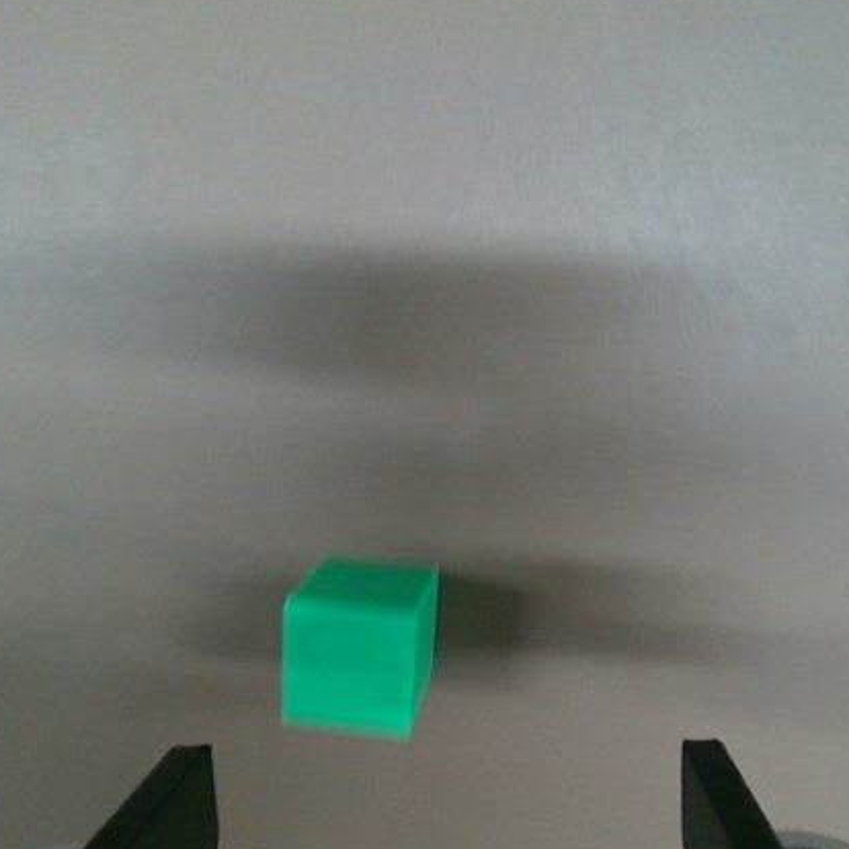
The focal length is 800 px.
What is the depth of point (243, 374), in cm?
22.4
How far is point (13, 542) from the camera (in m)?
0.243
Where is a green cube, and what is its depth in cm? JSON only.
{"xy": [361, 618], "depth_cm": 20.2}
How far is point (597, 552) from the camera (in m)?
0.227
